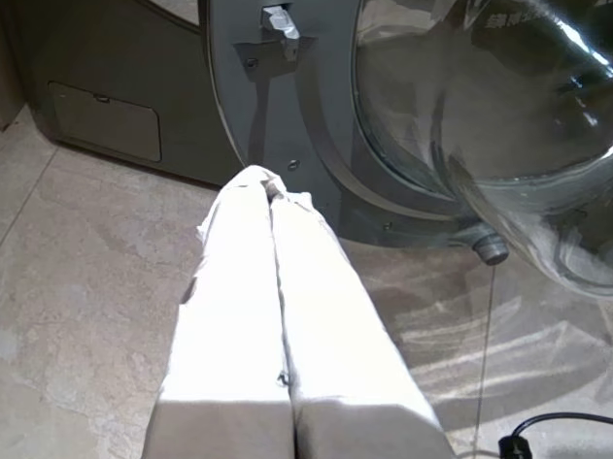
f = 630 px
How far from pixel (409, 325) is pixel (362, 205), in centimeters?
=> 46.6 centimeters
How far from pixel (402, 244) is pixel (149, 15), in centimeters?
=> 40.5 centimeters
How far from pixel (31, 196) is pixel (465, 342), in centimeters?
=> 66.7 centimeters
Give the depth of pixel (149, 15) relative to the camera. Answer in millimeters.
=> 715 millimeters
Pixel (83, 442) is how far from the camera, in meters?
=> 0.751 meters
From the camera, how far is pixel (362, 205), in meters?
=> 0.472 meters
